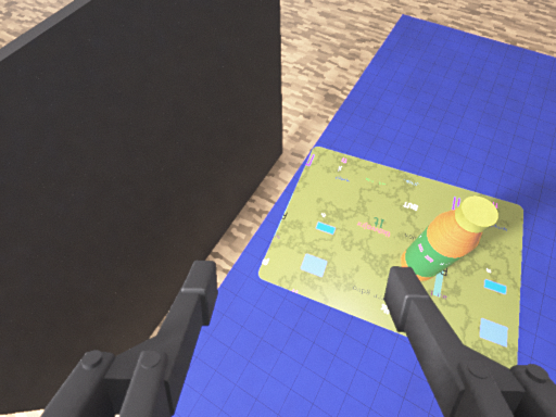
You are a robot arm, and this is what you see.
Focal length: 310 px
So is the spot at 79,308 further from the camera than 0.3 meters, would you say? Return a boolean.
true

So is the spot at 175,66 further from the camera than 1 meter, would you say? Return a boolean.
false

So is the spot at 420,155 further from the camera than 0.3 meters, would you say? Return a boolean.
true

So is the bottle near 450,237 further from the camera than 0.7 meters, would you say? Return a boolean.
false

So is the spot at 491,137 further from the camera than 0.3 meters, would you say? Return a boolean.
true

